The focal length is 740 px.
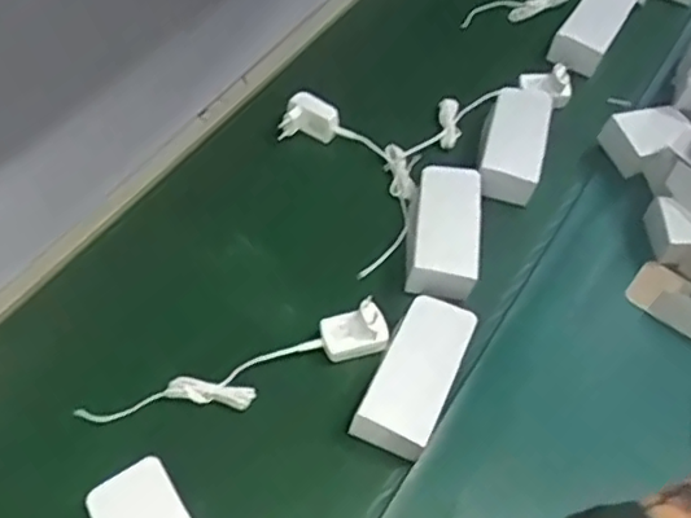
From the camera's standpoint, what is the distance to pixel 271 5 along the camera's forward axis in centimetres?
103.1

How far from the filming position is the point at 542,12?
1060 mm

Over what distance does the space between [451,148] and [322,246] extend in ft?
0.67

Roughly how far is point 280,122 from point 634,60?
48.1 cm

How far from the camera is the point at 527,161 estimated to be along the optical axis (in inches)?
32.20

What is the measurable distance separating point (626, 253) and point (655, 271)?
2.32 inches

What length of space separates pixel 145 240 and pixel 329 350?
24.0cm

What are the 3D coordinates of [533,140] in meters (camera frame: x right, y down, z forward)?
(0.214, -0.135, 0.846)

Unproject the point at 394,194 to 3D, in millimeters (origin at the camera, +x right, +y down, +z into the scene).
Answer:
(55, -72, 836)

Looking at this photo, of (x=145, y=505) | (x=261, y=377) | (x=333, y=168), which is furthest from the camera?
(x=333, y=168)

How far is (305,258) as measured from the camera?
2.653 feet

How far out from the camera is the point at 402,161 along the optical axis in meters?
0.85

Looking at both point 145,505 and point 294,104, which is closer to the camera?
point 145,505

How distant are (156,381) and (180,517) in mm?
230

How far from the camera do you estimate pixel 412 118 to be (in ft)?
2.96

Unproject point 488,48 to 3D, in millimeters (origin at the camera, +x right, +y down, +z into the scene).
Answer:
(190, -281, 991)

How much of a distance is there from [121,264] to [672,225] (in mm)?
579

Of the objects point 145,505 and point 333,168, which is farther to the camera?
point 333,168

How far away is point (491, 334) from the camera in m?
0.71

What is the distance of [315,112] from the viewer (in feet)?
2.83

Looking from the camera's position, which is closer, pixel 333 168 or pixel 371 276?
pixel 371 276

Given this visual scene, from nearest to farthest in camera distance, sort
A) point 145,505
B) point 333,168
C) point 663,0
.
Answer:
1. point 145,505
2. point 333,168
3. point 663,0

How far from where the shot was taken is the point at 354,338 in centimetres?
69.8
